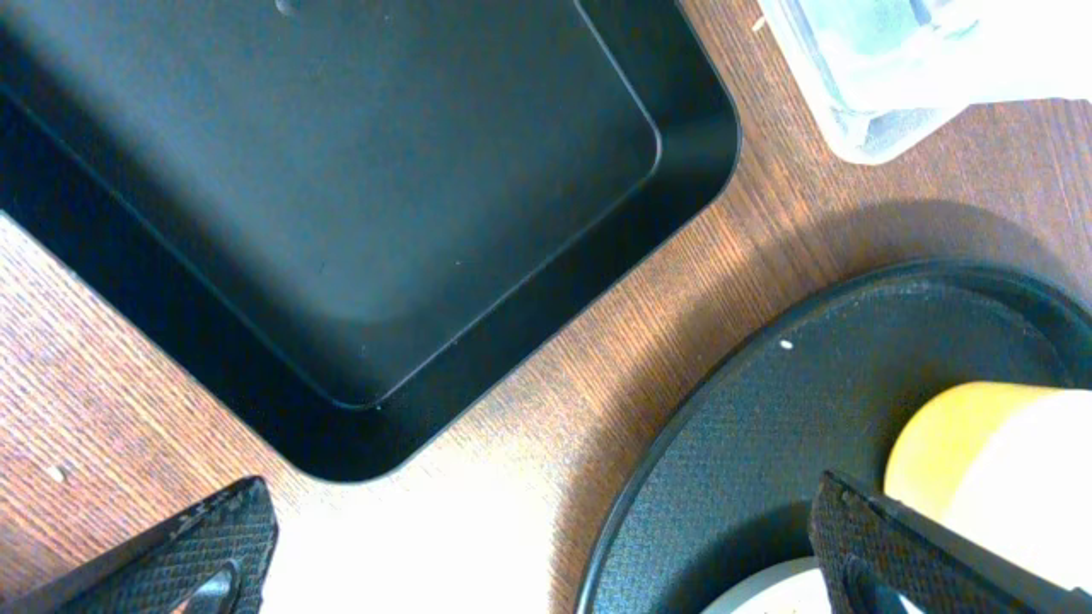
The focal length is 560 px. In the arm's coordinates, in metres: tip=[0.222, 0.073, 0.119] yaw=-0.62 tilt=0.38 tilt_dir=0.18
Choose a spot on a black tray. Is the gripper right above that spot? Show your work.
Black tray: at (393, 171)
Going straight down, the gripper lands at: (456, 331)
Error right in the image ≈ -0.022 m
Error up in the image ≈ 0.062 m
Image right, in the arm's axes = (cos(yaw), sin(yaw)) = (cos(-0.62), sin(-0.62)) = (0.814, -0.581)
Image up, in the arm's axes = (-sin(yaw), cos(yaw)) = (0.581, 0.814)
Move = error right × image right + error up × image up = -0.022 × (0.814, -0.581) + 0.062 × (0.581, 0.814) = (0.018, 0.063) m
Goal = tip + move = (0.222, 0.073) + (0.018, 0.063) = (0.240, 0.136) m
Length of the move = √(0.018² + 0.063²) = 0.066 m
Lined up (within 0.02 m)? 0.066 ≥ 0.02, so no
